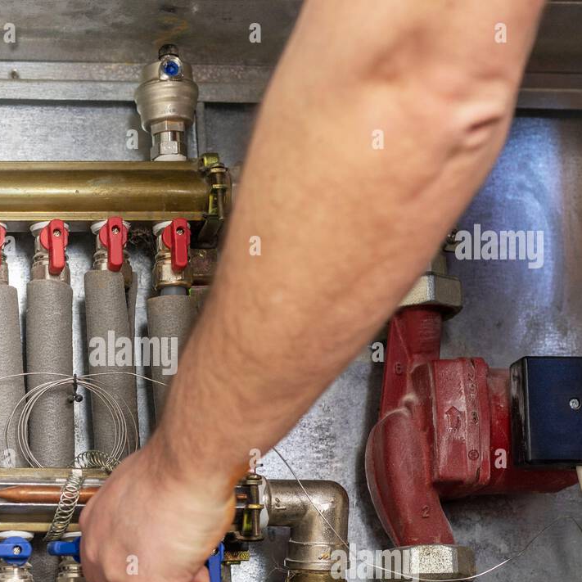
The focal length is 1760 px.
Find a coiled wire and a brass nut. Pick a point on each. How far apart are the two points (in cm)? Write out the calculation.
Coiled wire: at (83, 457), depth ≈ 132.6 cm
Brass nut: at (427, 563), depth ≈ 131.6 cm
Gap in the image plane ≈ 26.9 cm
Depth gap = 132.6 - 131.6 = 1.0 cm
Distance = √(gap in the image plane² + depth gap²) = √(26.9² + 1.0²) = 26.9 cm
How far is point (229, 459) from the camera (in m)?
0.990
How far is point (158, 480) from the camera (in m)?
1.031
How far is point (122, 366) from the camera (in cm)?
134.1
